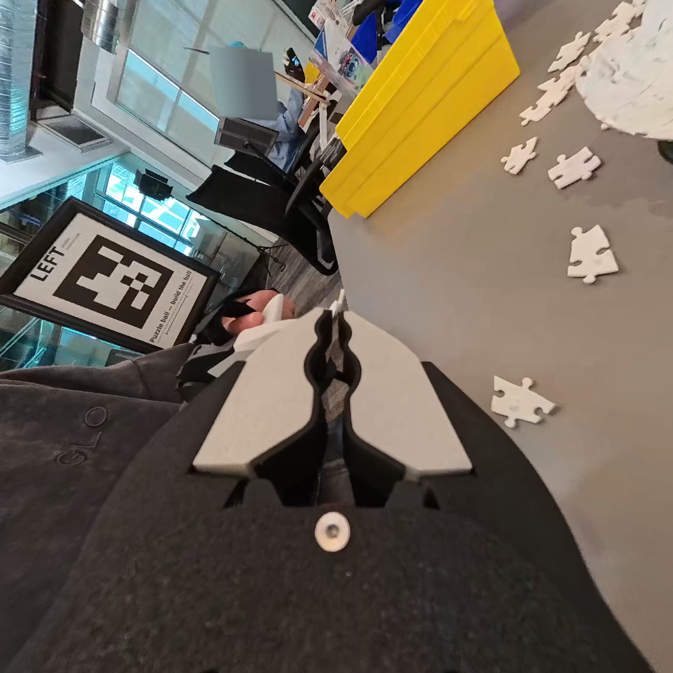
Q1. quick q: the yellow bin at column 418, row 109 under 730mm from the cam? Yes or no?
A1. Yes.

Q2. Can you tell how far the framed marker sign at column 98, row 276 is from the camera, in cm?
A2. 56.8cm.

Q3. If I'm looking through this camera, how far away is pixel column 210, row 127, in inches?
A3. 167.4in.

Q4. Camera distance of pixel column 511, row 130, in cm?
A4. 30.4cm.

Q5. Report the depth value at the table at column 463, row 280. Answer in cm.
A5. 27.0cm.

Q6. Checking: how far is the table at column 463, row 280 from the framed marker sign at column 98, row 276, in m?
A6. 0.673m.

